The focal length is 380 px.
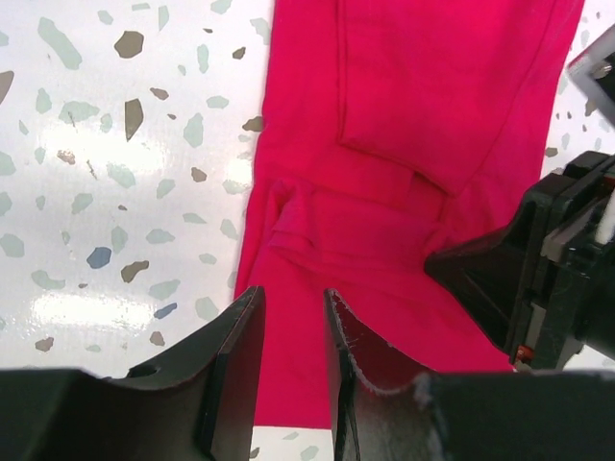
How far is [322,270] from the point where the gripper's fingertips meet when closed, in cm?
11.2

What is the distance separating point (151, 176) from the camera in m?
0.241

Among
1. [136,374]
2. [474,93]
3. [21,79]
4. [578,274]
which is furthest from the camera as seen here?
[474,93]

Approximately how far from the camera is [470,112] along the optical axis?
280 millimetres

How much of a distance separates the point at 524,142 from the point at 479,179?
5.3 centimetres

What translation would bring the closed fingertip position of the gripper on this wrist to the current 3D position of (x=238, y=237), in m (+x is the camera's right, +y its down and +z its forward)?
(-0.043, -0.022, 0.109)

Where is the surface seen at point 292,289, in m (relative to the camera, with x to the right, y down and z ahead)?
(-0.015, 0.039, 0.262)

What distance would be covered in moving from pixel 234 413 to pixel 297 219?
0.166 metres

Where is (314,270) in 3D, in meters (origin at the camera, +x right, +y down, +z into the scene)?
(0.001, 0.025, 0.258)

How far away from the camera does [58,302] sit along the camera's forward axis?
0.769 ft

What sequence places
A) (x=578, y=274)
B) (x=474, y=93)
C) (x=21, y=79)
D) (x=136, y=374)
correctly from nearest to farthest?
1. (x=136, y=374)
2. (x=578, y=274)
3. (x=21, y=79)
4. (x=474, y=93)

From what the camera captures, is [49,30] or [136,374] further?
[49,30]

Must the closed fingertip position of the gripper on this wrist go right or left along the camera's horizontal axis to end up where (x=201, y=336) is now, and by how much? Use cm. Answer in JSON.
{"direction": "left", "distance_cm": 2.0}

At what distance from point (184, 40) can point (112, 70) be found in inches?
1.88

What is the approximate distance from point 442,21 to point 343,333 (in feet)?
0.869

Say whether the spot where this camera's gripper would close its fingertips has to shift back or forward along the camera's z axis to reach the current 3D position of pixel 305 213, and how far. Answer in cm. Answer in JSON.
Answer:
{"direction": "forward", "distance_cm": 10.3}

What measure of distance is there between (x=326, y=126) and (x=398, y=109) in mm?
54

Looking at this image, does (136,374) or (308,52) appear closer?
(136,374)

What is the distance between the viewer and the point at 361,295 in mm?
273

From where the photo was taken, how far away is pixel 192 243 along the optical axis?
25.1cm

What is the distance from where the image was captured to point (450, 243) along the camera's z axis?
28.1cm

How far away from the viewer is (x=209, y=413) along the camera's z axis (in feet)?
0.217

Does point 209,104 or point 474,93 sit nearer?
point 209,104

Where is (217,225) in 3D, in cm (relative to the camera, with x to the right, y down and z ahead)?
(-6.5, -0.6, 25.3)

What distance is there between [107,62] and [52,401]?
254 mm

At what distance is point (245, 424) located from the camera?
4.06 inches

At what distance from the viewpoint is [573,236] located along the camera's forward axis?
0.136 m
